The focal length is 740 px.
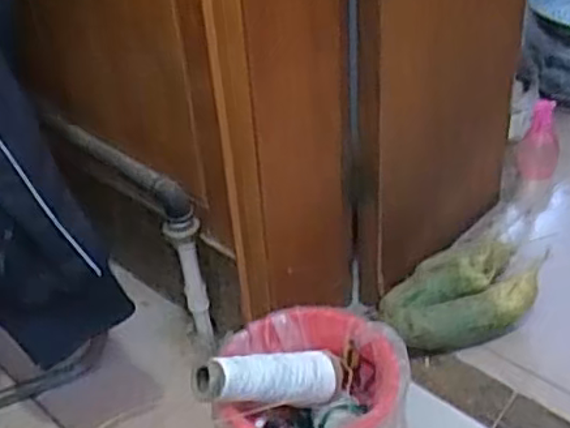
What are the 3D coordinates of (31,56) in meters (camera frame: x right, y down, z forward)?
(-0.436, -0.271, 1.268)

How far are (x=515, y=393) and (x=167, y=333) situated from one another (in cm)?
55.0

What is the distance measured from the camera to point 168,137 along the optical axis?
108.7 centimetres

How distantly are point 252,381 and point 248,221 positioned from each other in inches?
9.06

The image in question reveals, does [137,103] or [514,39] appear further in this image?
[514,39]

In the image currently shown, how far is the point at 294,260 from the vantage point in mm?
1043

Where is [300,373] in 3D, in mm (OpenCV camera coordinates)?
(20, 200, 924)

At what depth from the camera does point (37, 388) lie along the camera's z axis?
1148mm

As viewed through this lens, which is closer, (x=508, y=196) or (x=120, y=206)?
(x=120, y=206)

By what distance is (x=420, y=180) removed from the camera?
3.886ft

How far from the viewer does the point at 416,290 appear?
120.4 cm

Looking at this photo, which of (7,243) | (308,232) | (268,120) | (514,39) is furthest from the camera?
(514,39)

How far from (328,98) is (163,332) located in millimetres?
490

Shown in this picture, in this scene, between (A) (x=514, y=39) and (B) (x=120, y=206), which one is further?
(A) (x=514, y=39)

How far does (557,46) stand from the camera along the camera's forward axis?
1727 millimetres

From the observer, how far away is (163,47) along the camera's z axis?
97.6 centimetres

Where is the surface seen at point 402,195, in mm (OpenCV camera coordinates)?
(182, -29, 1147)

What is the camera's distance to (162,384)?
1.137 meters

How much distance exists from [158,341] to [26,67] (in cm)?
53.4

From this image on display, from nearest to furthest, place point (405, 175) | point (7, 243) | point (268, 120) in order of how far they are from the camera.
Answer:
point (7, 243), point (268, 120), point (405, 175)

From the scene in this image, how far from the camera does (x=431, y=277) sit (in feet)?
3.918

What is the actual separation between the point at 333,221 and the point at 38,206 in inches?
17.06

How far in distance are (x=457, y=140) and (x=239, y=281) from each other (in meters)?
0.451
